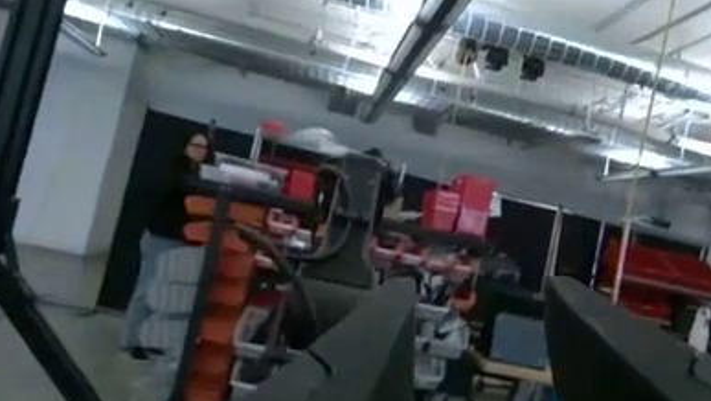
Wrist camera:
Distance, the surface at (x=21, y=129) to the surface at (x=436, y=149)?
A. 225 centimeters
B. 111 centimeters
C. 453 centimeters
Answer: C.
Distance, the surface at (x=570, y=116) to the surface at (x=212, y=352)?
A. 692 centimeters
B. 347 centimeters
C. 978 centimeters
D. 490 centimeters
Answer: B.
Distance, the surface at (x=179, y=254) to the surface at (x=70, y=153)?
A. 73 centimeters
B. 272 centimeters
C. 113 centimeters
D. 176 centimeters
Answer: B.
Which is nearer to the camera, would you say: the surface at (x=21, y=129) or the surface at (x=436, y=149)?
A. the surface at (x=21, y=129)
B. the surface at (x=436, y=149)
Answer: A.
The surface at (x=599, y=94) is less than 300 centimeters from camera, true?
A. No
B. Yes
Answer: A.
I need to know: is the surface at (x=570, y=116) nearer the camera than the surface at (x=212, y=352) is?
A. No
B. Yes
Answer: A.
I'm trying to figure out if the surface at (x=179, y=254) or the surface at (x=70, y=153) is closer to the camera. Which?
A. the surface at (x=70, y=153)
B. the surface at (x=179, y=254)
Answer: B.
